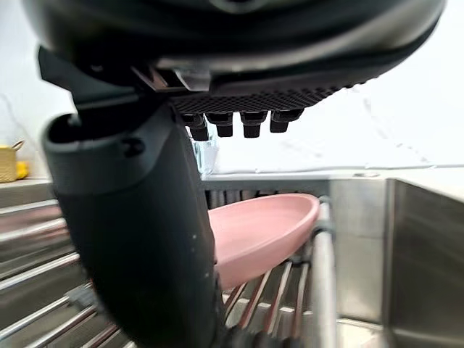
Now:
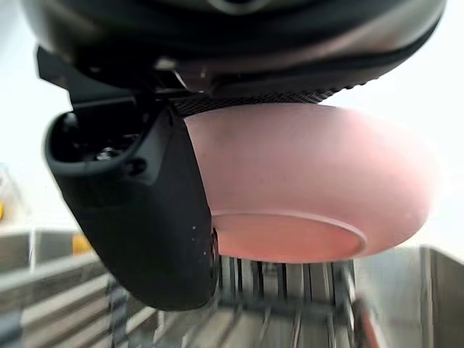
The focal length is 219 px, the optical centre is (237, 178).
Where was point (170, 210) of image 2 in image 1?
on the gripper
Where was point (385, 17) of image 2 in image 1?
on the gripper
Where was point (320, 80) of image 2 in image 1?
on the gripper
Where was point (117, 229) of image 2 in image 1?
on the gripper
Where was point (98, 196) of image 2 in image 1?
on the gripper
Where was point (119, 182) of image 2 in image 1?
on the gripper
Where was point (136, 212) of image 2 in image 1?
on the gripper
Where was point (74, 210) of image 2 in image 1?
on the gripper
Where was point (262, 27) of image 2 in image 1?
on the gripper
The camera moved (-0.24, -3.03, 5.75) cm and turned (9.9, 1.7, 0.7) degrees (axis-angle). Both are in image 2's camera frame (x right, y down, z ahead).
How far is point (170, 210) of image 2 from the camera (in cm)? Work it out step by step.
In image 1: it moves with the camera, so can't triangulate
Depth ≈ 5.9 cm
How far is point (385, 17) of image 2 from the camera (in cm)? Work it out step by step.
In image 1: it moves with the camera, so can't triangulate
Depth ≈ 4.1 cm
